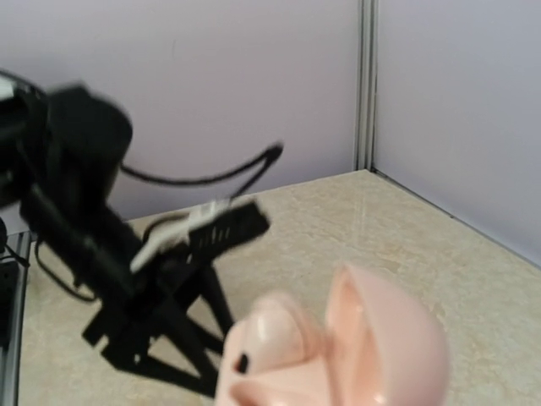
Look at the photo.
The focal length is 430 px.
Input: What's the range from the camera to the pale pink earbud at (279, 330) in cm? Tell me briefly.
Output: That's 7.7 centimetres.
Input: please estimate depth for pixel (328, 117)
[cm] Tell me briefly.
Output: Approximately 93.2 centimetres.
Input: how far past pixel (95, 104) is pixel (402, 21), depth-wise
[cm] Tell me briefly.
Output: Around 51.6 centimetres deeper.
